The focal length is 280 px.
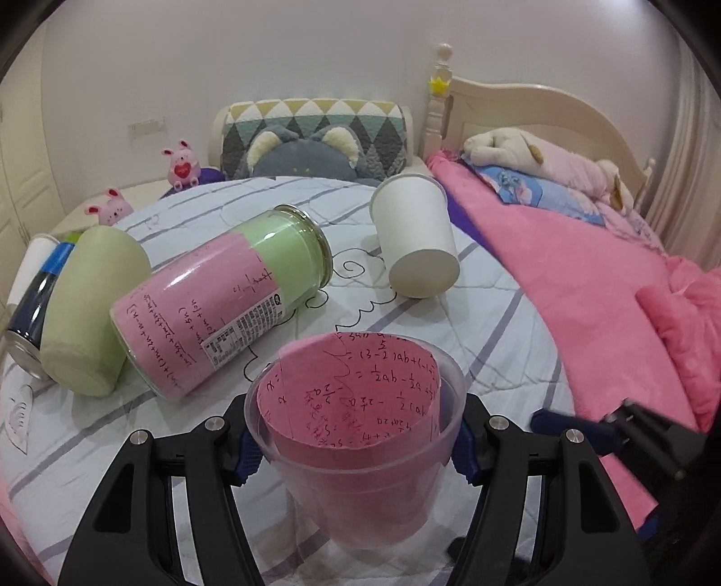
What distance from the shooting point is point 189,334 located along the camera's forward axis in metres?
0.113

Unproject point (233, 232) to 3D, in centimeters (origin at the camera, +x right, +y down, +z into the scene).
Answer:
(-7.0, -3.7, 14.8)

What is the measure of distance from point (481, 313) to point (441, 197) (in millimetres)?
100

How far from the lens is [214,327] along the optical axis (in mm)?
121

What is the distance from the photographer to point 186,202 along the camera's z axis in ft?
1.004

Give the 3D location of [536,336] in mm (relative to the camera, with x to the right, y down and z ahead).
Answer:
(143, 31, 181)

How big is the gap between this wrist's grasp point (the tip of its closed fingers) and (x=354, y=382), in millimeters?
33

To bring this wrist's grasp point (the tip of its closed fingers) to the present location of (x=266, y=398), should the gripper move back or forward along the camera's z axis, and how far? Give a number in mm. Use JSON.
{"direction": "back", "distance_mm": 48}

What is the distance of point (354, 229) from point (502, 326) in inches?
6.46

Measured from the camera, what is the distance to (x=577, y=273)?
520 millimetres

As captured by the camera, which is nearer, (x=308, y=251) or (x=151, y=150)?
(x=308, y=251)

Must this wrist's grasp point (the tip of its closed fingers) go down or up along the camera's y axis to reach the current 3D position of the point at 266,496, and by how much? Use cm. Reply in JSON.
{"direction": "down", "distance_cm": 5.9}

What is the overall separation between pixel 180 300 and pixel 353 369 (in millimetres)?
87

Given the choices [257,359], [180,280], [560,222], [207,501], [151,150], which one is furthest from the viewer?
[151,150]

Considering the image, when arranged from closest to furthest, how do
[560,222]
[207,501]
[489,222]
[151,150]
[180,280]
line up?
[207,501] → [180,280] → [489,222] → [560,222] → [151,150]

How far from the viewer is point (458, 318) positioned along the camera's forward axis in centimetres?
19.1

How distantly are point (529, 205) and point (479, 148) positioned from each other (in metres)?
0.276

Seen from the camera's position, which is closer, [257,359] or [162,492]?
[162,492]

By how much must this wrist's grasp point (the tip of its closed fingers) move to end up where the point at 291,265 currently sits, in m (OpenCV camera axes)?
(-0.035, -0.052, 0.023)

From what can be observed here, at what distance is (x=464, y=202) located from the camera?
731 millimetres

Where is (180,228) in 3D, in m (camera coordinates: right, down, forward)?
(-0.195, -0.076, 0.261)

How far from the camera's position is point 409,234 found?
0.181m

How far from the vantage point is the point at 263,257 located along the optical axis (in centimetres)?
14.2

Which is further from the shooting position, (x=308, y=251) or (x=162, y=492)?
(x=308, y=251)

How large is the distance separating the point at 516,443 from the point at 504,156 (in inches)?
40.87

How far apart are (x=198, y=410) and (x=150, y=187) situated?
137.6 centimetres

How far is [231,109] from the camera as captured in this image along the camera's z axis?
0.788 m
